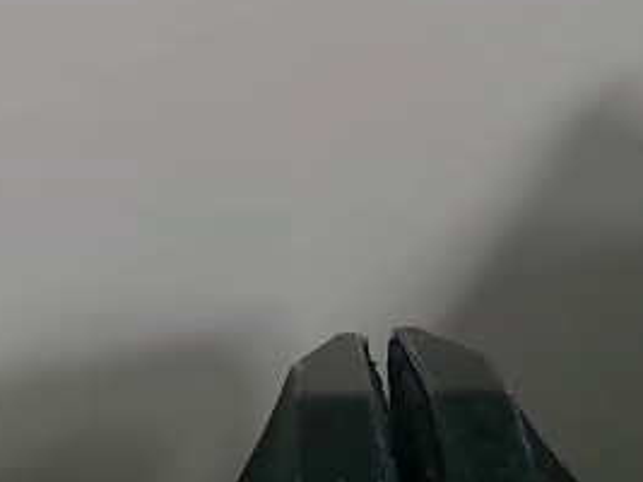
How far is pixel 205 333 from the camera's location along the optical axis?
116mm

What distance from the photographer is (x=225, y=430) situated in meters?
0.111

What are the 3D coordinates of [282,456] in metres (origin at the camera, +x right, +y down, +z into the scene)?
(-0.003, 0.017, 0.072)

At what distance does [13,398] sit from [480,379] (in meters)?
0.055

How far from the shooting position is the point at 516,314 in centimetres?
12.8

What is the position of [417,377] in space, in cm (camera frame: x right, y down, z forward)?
(0.8, 1.1, 7.9)

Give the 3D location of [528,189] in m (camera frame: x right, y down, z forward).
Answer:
(0.029, -0.007, 0.137)

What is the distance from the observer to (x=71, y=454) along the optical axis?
0.346 feet

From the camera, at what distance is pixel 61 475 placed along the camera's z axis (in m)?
0.104

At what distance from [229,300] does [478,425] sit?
0.168ft

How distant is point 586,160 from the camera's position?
0.142m

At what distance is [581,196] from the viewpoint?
5.46 inches

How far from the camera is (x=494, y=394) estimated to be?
0.255 feet

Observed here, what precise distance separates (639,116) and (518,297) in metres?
0.039

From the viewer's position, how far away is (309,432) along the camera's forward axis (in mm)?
74
